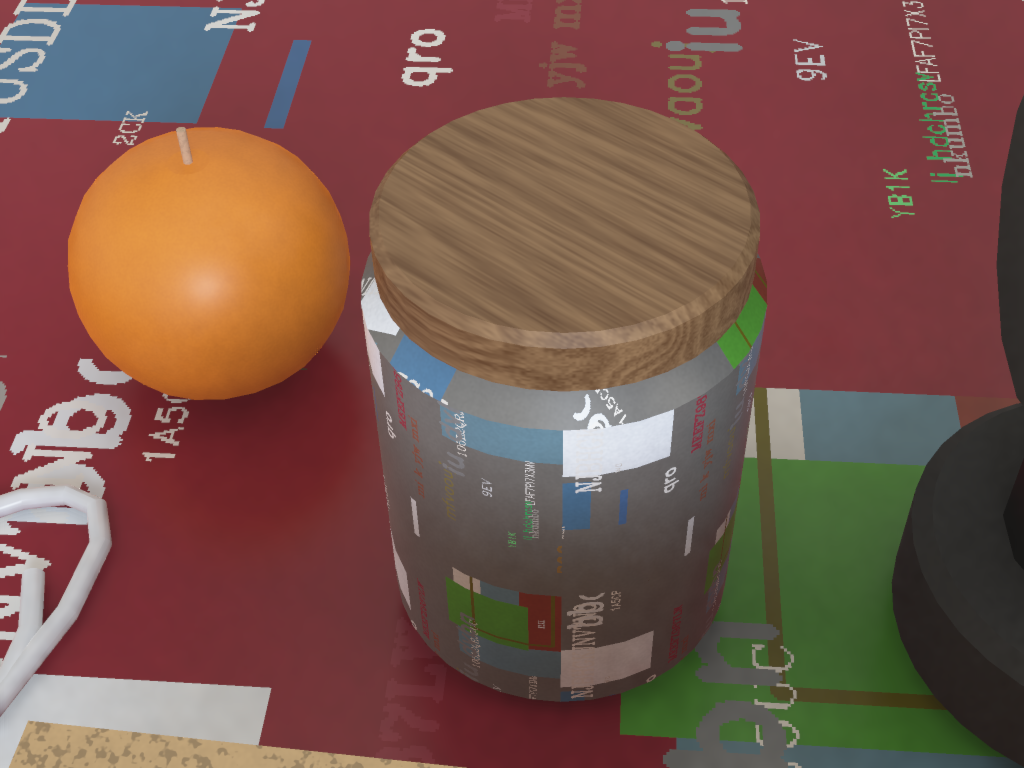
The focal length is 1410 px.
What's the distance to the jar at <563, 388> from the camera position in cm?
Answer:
25.8 cm
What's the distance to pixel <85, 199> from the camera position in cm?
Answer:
37.8 cm
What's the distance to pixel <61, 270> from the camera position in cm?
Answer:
44.9 cm
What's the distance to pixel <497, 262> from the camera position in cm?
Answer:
26.4 cm
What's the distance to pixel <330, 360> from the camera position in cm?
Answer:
41.8 cm
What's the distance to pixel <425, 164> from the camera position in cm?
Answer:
28.6 cm
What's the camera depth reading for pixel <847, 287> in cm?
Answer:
43.6 cm
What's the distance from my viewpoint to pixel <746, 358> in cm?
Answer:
27.5 cm
